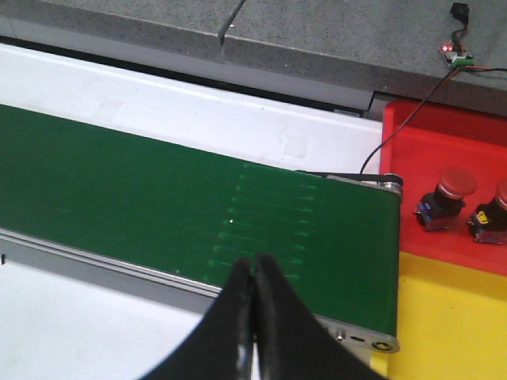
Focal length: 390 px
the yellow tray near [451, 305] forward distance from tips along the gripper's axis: 222 mm.
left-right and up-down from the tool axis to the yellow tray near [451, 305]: 199 mm right; 183 mm down.
